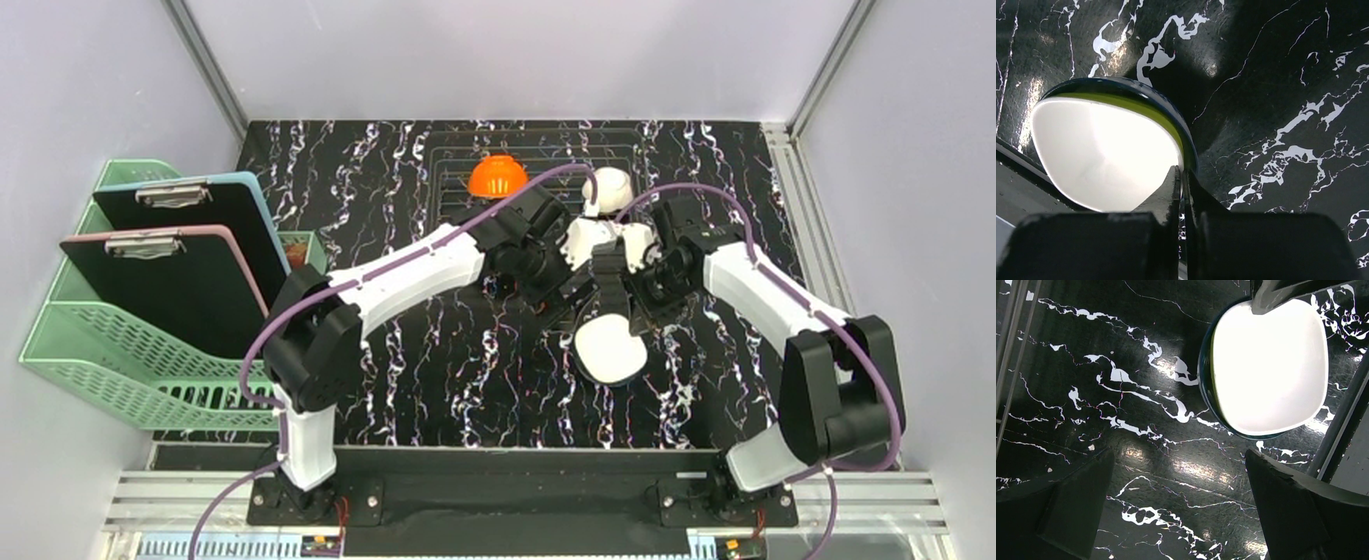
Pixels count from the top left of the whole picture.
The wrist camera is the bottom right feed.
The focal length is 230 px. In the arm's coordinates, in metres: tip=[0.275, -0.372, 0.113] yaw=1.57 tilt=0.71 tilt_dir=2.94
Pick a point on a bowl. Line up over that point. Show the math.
Bowl: pixel (1270, 367)
Spot straight below the gripper: (1165, 424)
Offset right in the picture ≈ 0.078 m
Offset up in the picture ≈ 0.057 m
Picture right, in the arm's axes = (cos(yaw), sin(yaw)) = (cos(1.57), sin(1.57)) = (0.001, 1.000)
Picture up, in the arm's axes = (-sin(yaw), cos(yaw)) = (-1.000, 0.001)
Move = offset right × picture right + offset up × picture up = 0.078 × (0.001, 1.000) + 0.057 × (-1.000, 0.001) = (-0.057, 0.078) m
New position = tip + move = (0.275, -0.372) + (-0.057, 0.078) = (0.218, -0.294) m
Distance to move = √((-0.057)² + 0.078²) = 0.097 m
Lined up before moving (within 0.02 m)? 0.097 ≥ 0.02, so no
